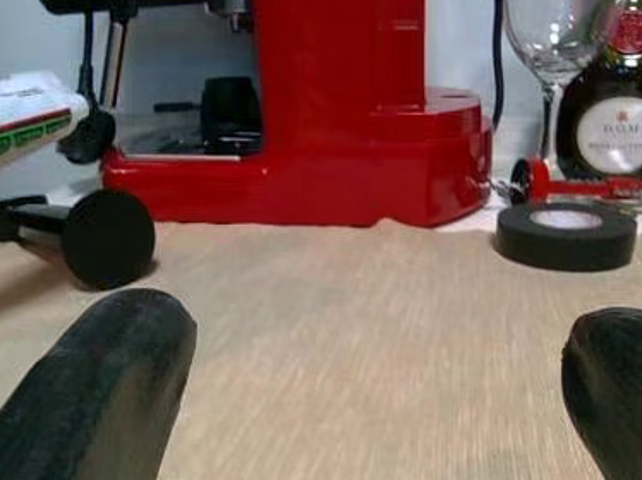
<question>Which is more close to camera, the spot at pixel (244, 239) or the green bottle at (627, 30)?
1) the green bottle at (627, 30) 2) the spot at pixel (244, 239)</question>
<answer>2) the spot at pixel (244, 239)</answer>
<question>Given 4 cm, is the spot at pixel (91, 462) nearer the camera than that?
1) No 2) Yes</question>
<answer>1) No</answer>
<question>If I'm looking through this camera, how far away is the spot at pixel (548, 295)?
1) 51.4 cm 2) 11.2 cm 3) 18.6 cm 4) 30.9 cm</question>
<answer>4) 30.9 cm</answer>
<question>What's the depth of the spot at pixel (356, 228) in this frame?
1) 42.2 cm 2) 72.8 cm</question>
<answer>1) 42.2 cm</answer>
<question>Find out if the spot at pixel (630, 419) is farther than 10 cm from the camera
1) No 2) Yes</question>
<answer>1) No</answer>
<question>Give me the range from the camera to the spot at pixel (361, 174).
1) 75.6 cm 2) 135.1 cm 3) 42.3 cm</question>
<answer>3) 42.3 cm</answer>
